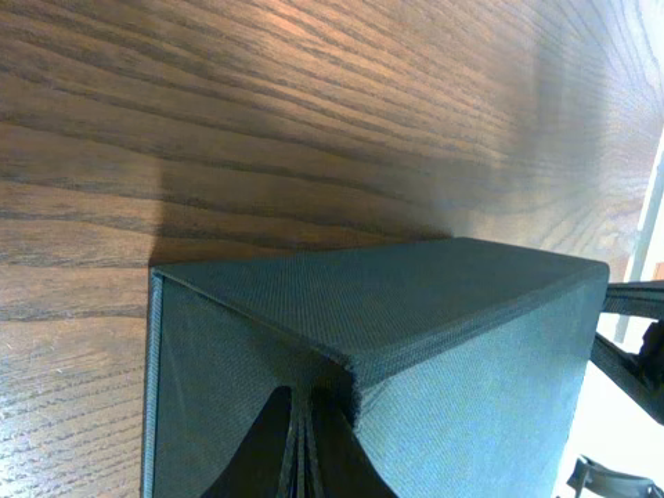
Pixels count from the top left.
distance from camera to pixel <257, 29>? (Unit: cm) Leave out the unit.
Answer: 14.3
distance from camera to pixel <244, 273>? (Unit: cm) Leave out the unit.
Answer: 14.2
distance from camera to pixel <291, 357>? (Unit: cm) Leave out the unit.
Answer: 9.8
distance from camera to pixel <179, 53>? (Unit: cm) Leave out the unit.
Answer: 12.5
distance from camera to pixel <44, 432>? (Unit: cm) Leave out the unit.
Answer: 11.9
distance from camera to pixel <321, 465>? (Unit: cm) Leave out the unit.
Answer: 6.2
